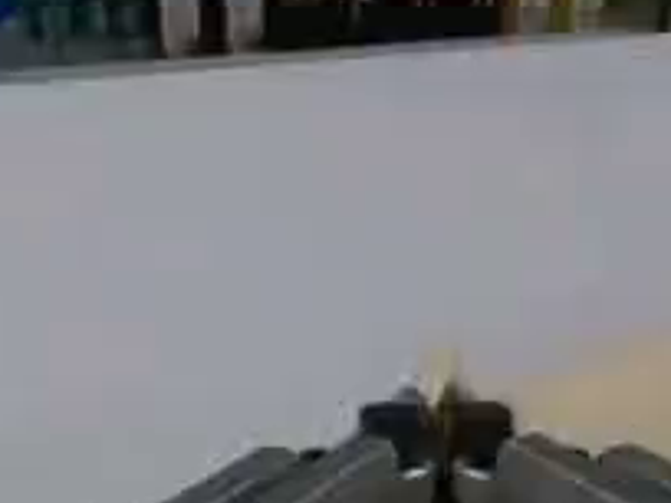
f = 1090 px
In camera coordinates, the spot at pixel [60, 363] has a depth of 343 mm.
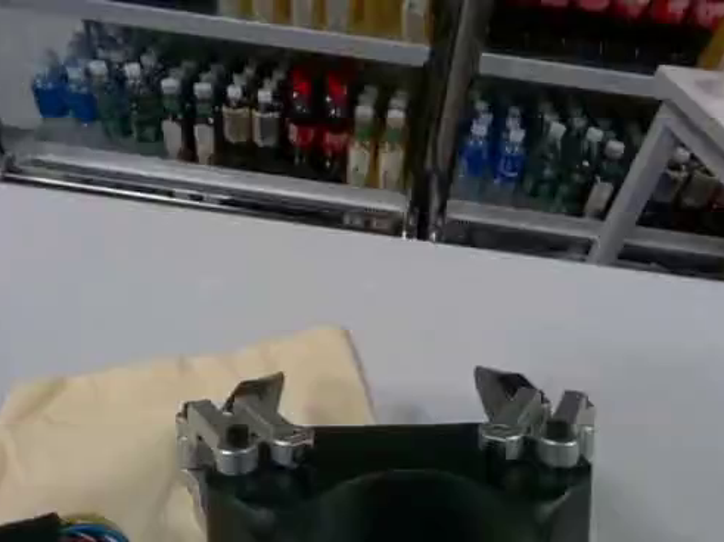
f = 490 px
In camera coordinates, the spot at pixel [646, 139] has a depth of 860 mm.
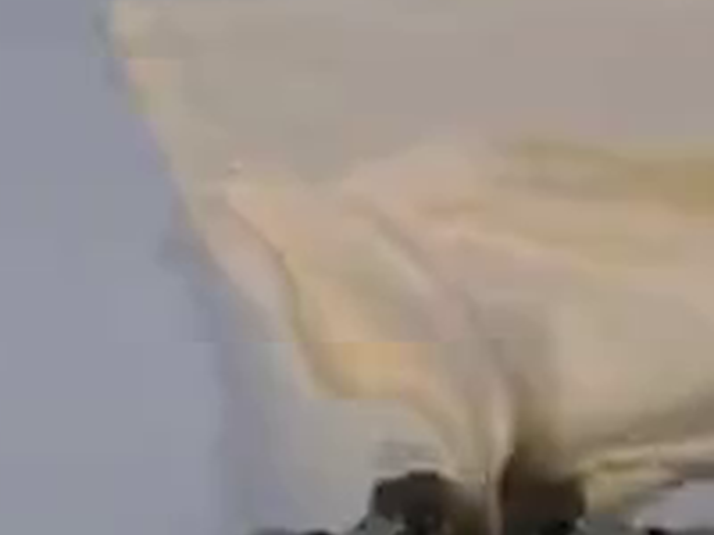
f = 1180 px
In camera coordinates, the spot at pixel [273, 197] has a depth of 323 mm.
